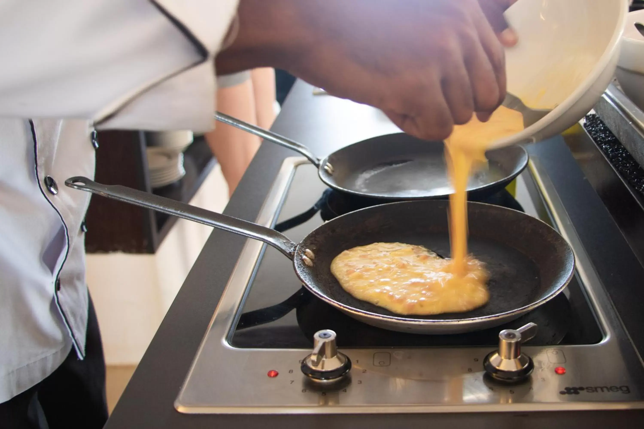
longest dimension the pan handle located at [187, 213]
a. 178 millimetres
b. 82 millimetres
a
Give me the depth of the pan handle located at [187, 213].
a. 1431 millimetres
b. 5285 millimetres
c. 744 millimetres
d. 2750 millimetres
c
